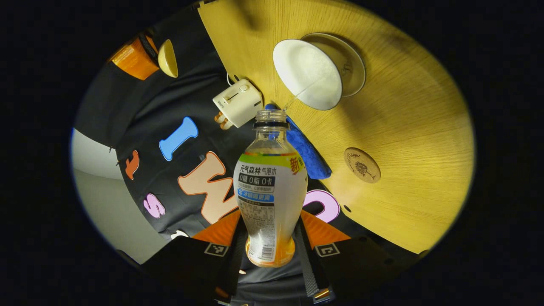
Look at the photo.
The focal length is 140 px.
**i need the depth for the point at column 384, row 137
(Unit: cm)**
Its depth is about 12.7 cm.

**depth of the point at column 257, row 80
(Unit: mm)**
Estimated at 385 mm.

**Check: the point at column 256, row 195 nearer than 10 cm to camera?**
yes

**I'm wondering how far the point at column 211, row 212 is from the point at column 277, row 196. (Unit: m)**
About 0.750 m apart.

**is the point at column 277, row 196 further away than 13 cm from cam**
no

